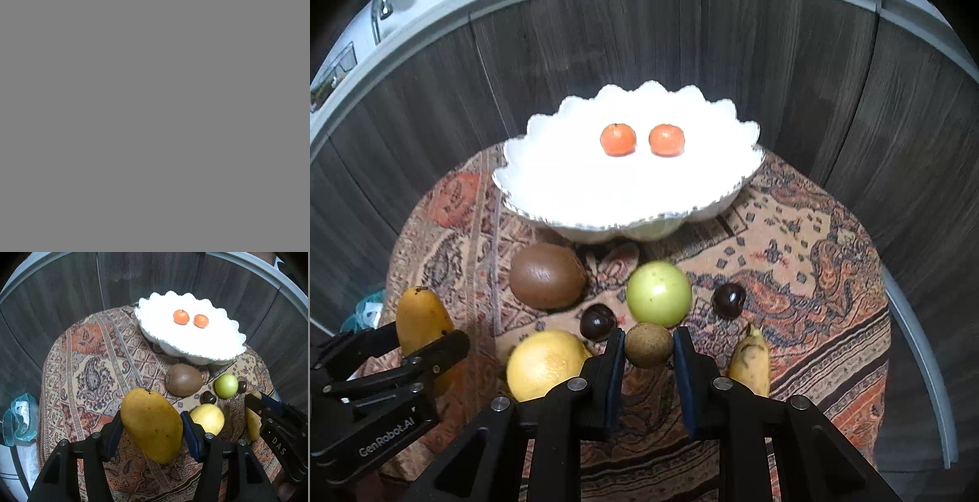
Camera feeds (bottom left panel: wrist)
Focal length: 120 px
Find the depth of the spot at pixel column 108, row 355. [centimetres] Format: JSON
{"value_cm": 23.9}
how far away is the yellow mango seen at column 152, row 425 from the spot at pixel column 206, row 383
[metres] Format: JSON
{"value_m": 0.176}
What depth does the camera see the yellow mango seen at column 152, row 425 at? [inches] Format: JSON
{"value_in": 3.5}
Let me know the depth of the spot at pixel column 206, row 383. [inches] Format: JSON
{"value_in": 8.8}
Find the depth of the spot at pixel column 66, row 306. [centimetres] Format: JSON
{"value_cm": 27.0}
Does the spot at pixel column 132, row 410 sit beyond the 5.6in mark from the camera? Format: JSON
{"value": false}
